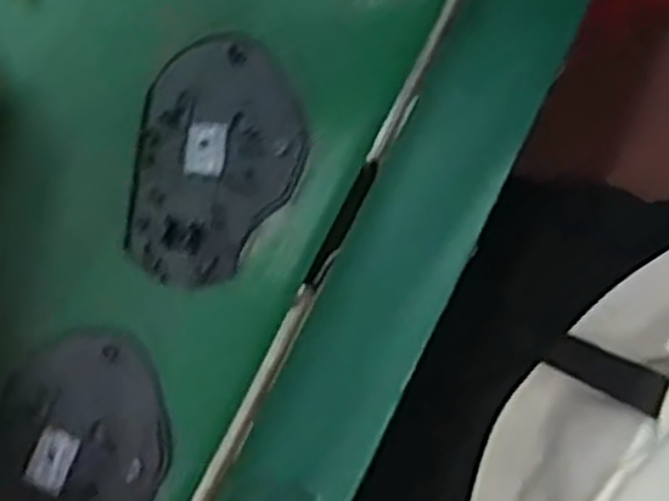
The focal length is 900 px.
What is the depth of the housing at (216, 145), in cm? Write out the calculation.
Endpoints: (234, 34), (197, 289)
Physical size ≈ 11.5 cm
Size in pixels = √((234 - 197)² + (289 - 34)²) = 258 px
Distance from the camera = focal length × physical size / size in pixels = 900 × 11.5 / 258 = 40.1 cm
